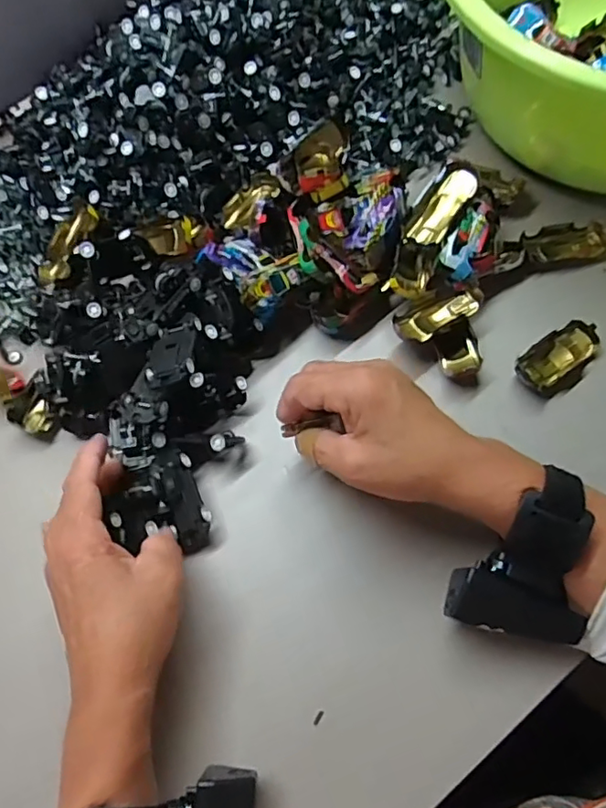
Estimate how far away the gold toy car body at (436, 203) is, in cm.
40.7
